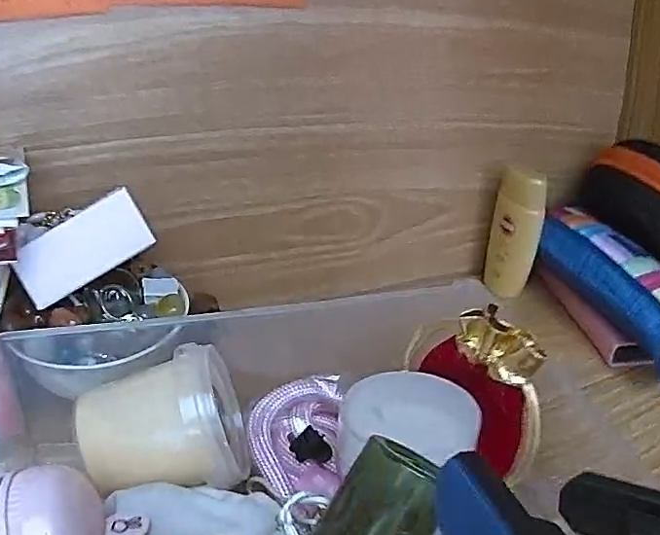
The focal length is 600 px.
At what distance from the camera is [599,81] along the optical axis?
481mm

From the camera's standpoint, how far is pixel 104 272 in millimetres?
291

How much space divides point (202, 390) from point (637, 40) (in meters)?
0.481

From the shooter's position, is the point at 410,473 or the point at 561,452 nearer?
the point at 410,473

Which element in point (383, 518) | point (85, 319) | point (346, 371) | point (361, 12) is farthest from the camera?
point (361, 12)

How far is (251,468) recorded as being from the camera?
0.866 ft

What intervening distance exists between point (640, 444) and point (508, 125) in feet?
0.855

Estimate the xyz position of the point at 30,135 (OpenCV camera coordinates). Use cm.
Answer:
(-17.3, -8.0, 31.4)

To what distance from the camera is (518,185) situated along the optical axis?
17.33 inches

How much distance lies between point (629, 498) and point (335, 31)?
1.062ft

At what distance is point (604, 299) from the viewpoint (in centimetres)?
40.3

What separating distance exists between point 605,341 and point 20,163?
0.400m

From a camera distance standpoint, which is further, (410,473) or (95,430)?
(95,430)

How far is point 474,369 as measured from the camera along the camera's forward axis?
0.279 meters

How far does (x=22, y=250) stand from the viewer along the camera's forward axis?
10.75 inches

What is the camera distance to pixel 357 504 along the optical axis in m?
0.190

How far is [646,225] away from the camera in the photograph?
1.371 ft

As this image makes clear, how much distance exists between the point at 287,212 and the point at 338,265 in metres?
0.062

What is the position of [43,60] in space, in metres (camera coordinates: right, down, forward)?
(-0.158, -0.121, 0.299)

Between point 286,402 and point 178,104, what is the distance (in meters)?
0.188

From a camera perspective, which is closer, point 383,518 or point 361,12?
point 383,518

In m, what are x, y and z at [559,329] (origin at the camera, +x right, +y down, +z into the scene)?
(0.181, 0.046, 0.444)

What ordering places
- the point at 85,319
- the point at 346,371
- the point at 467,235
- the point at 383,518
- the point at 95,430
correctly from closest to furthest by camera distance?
1. the point at 383,518
2. the point at 95,430
3. the point at 85,319
4. the point at 346,371
5. the point at 467,235
